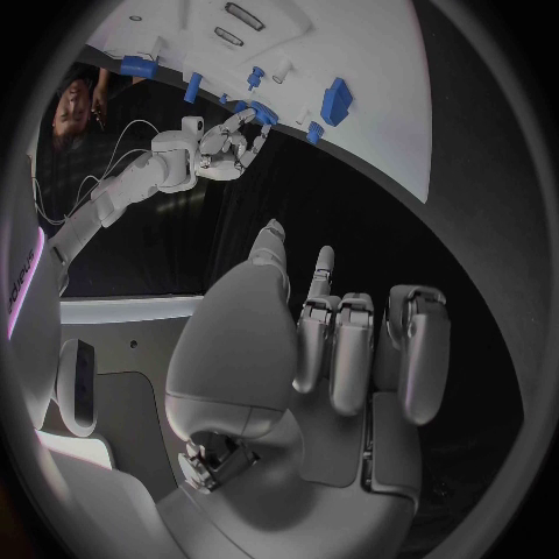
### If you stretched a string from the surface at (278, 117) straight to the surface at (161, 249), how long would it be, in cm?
154.7 centimetres.

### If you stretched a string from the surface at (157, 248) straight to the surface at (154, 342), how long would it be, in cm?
81.3 centimetres.

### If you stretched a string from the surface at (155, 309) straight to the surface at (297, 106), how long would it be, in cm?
192.2 centimetres.

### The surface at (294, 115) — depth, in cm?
19.7 centimetres.

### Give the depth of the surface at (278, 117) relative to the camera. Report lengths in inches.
9.5 inches.

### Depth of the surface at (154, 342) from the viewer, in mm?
1326 millimetres.

